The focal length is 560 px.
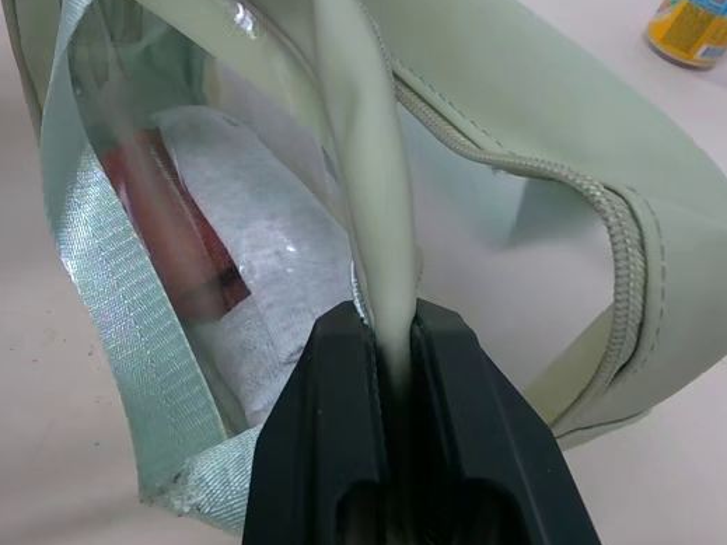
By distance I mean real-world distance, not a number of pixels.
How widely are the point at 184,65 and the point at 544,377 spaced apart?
167mm

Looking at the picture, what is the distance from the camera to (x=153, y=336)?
139mm

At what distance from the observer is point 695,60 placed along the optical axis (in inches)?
18.08

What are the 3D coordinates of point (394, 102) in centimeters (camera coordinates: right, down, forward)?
(0.5, -2.7, 8.9)

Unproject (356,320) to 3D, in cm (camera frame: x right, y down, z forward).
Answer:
(-0.1, 0.7, 8.1)

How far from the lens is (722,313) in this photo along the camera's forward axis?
0.314ft

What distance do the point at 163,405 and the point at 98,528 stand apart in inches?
3.11

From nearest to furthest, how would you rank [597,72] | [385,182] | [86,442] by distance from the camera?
[385,182]
[597,72]
[86,442]

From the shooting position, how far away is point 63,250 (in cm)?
15.1

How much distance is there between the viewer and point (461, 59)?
0.107m

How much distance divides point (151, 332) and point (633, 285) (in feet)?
0.362

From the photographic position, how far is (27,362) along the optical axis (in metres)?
0.204

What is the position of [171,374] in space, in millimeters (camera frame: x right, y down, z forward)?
(-48, 26, 136)

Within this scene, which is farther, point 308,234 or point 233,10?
point 308,234

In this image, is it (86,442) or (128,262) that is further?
(86,442)

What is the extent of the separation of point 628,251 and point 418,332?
3.4 centimetres

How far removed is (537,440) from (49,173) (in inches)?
5.94

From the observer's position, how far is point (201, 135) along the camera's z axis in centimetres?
18.9

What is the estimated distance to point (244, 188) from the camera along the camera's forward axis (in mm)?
173

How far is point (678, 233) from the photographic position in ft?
0.286

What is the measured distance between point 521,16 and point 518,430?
0.086 meters

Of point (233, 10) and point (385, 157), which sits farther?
point (233, 10)

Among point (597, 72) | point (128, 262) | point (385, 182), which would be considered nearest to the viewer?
point (385, 182)
